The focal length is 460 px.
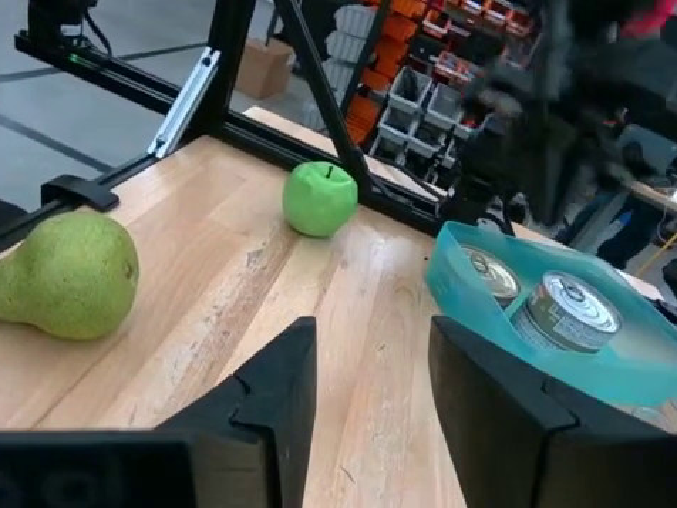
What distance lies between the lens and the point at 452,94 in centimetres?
211.7

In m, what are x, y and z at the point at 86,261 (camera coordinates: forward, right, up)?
(0.264, -0.148, -0.004)

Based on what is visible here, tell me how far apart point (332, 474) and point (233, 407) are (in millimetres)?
253

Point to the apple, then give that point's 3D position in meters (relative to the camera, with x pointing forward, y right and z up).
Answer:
(320, 198), at (0.469, -0.018, 0.056)

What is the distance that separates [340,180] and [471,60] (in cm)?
189.4

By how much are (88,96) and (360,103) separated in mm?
1476

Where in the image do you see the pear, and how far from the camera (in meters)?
(61, 276), 0.257 meters

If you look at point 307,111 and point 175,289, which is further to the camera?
point 307,111

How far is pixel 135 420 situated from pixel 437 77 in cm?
214.2

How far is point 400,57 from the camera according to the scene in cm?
239.9

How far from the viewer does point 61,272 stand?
0.257m

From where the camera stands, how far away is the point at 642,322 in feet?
1.722

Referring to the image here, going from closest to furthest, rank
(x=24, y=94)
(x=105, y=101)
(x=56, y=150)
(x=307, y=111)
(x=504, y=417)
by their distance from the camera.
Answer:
(x=504, y=417) → (x=56, y=150) → (x=24, y=94) → (x=105, y=101) → (x=307, y=111)

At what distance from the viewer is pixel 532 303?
467mm

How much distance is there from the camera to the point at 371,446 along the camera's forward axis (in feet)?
1.038

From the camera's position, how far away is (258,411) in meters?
0.062

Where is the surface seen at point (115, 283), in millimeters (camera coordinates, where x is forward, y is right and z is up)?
(280, -138, -19)

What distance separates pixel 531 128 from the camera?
1.204 feet

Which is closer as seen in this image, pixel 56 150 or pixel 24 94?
pixel 56 150
